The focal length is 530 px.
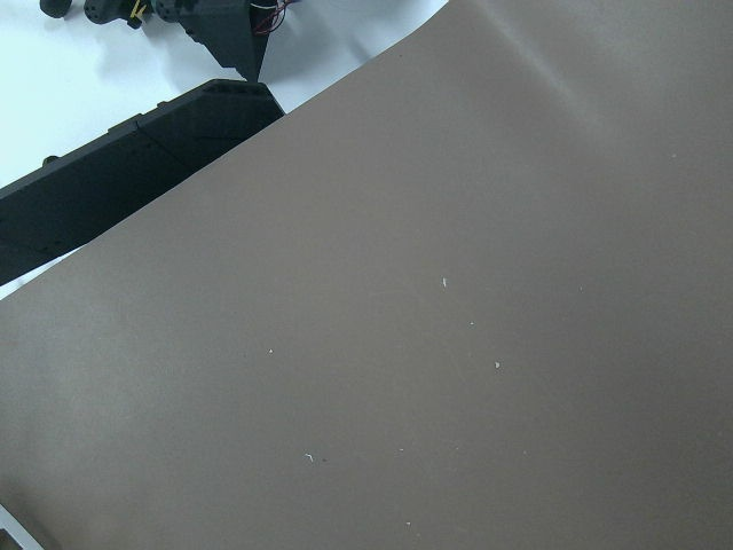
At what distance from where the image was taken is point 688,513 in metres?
0.338

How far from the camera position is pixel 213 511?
403 mm

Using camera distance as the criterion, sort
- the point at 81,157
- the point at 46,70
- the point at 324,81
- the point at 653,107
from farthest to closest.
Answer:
the point at 46,70
the point at 324,81
the point at 81,157
the point at 653,107

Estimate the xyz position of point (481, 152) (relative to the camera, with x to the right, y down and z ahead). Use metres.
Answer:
(0.090, -0.099, 0.421)

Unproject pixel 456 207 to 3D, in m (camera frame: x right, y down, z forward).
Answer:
(0.070, -0.055, 0.416)

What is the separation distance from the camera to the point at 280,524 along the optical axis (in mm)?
390

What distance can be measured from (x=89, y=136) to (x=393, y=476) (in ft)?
1.753

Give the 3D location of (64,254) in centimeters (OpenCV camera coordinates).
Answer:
(-32.7, -2.5, 57.6)

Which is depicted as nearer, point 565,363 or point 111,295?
point 565,363

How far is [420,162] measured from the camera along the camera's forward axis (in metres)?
0.431

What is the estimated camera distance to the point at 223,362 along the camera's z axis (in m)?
0.428

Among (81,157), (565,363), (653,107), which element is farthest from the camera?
(81,157)

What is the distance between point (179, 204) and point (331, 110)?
156 millimetres

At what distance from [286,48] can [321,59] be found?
0.045 meters

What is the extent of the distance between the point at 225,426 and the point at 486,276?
0.232 meters

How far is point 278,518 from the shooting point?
1.284ft

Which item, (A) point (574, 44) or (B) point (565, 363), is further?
(A) point (574, 44)

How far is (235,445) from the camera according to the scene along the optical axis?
1.348 feet

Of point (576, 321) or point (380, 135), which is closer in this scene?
point (576, 321)

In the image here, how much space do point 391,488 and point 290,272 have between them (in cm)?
18.2

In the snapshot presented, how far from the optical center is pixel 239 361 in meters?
0.425

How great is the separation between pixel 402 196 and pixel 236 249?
0.146m

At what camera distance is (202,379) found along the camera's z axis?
0.429 meters
